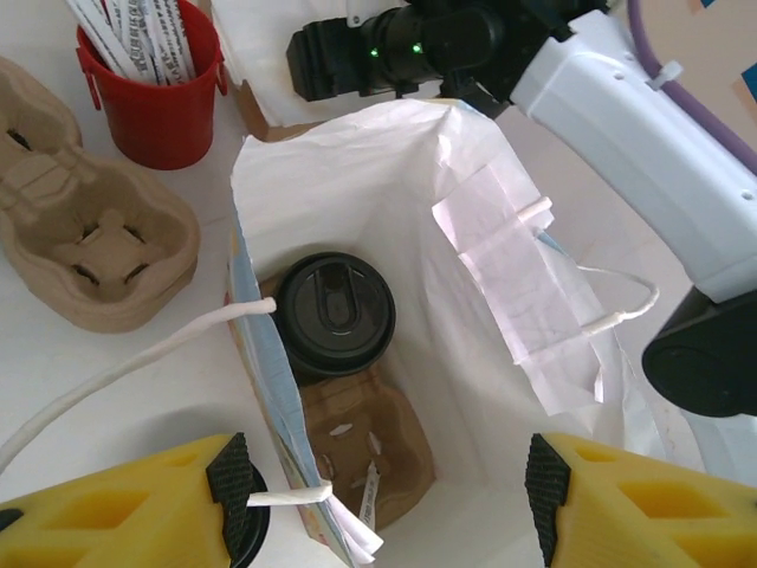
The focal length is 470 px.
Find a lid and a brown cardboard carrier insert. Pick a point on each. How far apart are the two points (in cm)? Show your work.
Lid: pixel (335, 312), depth ≈ 31.3 cm
Brown cardboard carrier insert: pixel (98, 239), depth ≈ 34.8 cm
Gap in the image plane ≈ 18.9 cm
Depth gap = 34.8 - 31.3 = 3.5 cm
Straight-line distance = sqrt(gap in the image plane^2 + depth gap^2) = sqrt(18.9^2 + 3.5^2) = 19.2 cm
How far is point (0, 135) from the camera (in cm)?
34.0
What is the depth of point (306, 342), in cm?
30.2
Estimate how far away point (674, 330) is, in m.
0.28
